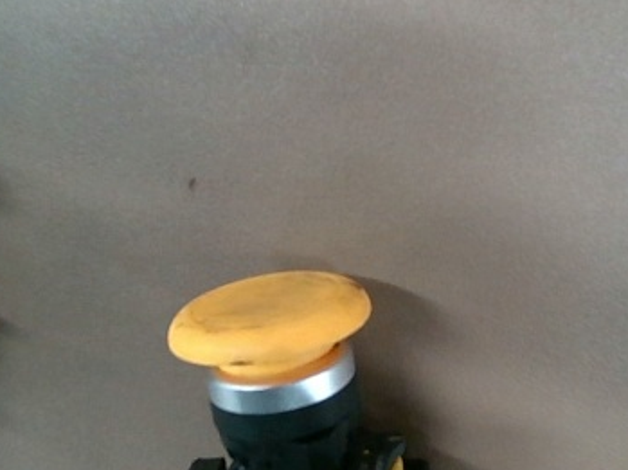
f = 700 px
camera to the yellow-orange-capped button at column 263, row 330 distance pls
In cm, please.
12.7cm.

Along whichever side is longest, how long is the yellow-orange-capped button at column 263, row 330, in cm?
3.8cm.

